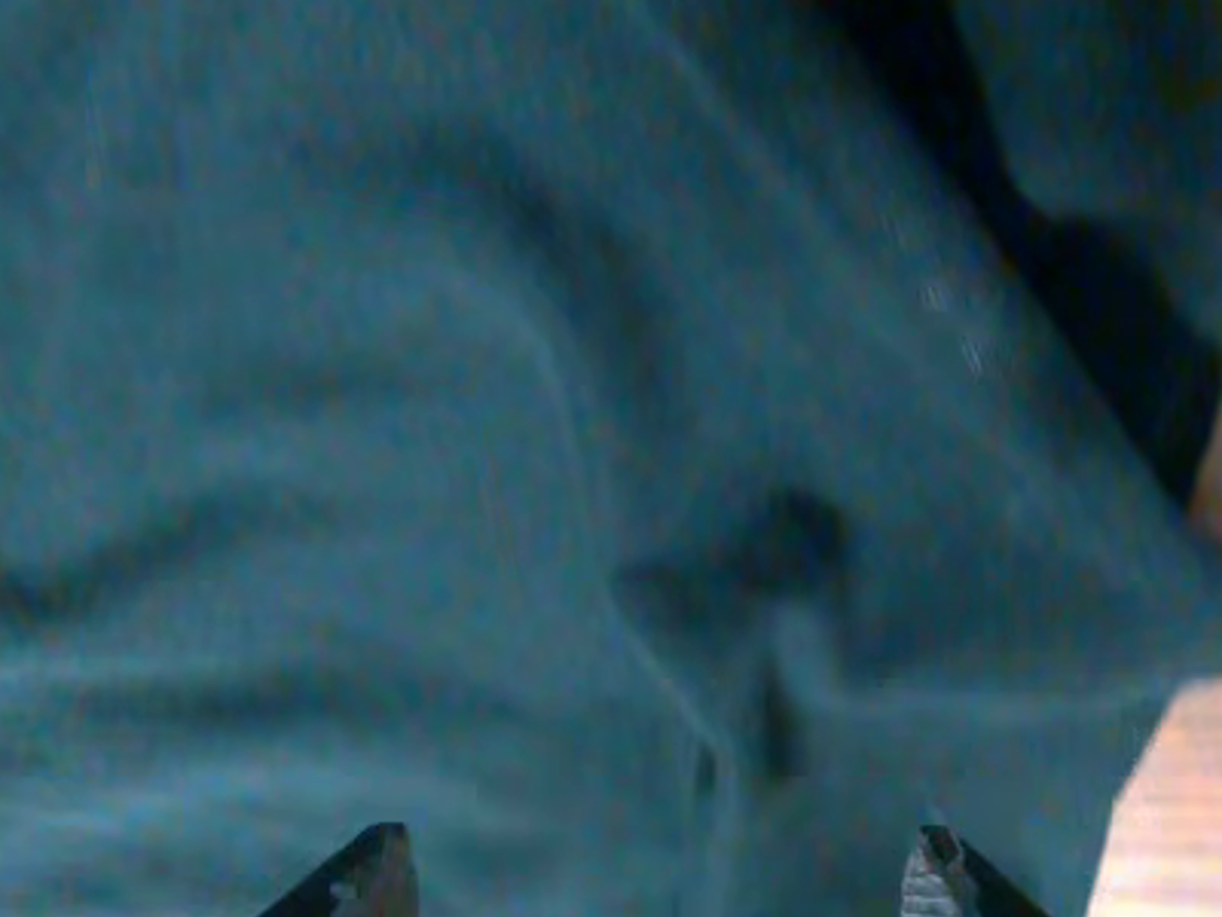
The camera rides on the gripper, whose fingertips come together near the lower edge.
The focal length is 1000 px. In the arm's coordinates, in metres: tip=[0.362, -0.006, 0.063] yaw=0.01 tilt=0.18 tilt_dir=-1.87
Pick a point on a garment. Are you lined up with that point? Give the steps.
Garment: at (444, 420)
Spot straight below the gripper: (691, 499)
Gap right in the picture ≈ -0.038 m
Gap up in the picture ≈ 0.012 m
Picture right, in the arm's axes = (cos(yaw), sin(yaw)) = (cos(0.01), sin(0.01)) = (1.000, 0.010)
Picture up, in the arm's axes = (-sin(yaw), cos(yaw)) = (-0.010, 1.000)
Move = gap right · picture right + gap up · picture up = -0.038 · (1.000, 0.010) + 0.012 · (-0.010, 1.000) = (-0.038, 0.012) m
Goal = tip + move = (0.362, -0.006) + (-0.038, 0.012) = (0.324, 0.006) m
Length of the move = √((-0.038)² + 0.012²) = 0.040 m
Lined up (within 0.02 m)? 0.040 ≥ 0.02, so no
